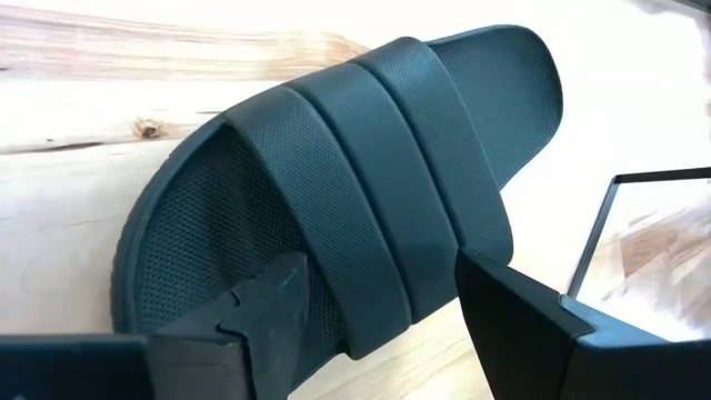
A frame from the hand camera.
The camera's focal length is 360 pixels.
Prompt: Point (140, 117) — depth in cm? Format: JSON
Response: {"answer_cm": 11.8}

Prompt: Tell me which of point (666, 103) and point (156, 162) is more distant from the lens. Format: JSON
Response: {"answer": "point (666, 103)"}

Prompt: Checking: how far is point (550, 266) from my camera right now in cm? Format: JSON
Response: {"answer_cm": 25.7}

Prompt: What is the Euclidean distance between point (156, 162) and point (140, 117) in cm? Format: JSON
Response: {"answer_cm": 1.6}

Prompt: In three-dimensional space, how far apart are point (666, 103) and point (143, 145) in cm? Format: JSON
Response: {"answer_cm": 52.0}

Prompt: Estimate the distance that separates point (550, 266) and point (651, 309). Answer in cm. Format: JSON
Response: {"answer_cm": 20.3}

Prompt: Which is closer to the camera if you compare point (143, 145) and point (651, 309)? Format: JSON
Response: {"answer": "point (143, 145)"}

